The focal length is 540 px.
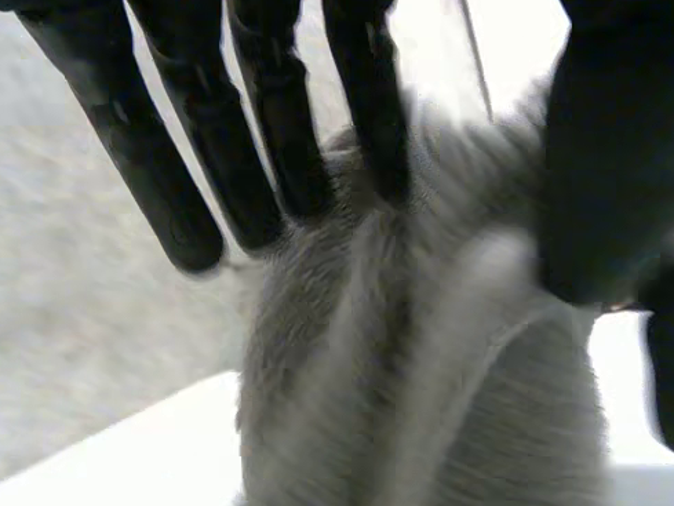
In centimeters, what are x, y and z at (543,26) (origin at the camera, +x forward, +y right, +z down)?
(231.0, 87.5, -95.6)

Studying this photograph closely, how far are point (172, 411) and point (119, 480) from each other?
0.221 meters

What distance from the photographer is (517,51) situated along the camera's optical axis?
2.374 metres

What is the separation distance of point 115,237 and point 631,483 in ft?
2.313

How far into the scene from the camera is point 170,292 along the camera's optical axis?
833 mm

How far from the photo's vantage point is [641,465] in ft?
0.887

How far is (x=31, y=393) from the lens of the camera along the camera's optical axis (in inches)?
24.88

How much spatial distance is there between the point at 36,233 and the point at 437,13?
1888 mm

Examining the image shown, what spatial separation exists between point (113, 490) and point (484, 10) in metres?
2.498

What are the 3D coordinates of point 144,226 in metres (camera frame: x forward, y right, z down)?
(0.819, -0.288, -0.038)

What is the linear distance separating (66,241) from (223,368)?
31.8cm

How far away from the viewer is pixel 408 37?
1860 mm

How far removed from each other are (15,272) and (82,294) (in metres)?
0.086

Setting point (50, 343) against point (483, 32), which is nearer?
point (50, 343)

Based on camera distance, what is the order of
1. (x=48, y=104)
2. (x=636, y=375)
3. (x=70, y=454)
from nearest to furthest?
1. (x=636, y=375)
2. (x=70, y=454)
3. (x=48, y=104)

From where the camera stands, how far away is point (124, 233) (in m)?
0.789

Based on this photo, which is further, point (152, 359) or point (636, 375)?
point (152, 359)

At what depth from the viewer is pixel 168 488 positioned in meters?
0.419

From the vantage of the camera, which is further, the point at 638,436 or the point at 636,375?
the point at 636,375

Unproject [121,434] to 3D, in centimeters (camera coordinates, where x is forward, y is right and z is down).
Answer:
(64.4, -25.9, 21.9)

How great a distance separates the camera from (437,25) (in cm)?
211.8

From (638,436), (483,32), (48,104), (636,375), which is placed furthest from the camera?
(483,32)

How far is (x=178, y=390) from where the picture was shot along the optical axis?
0.806 metres
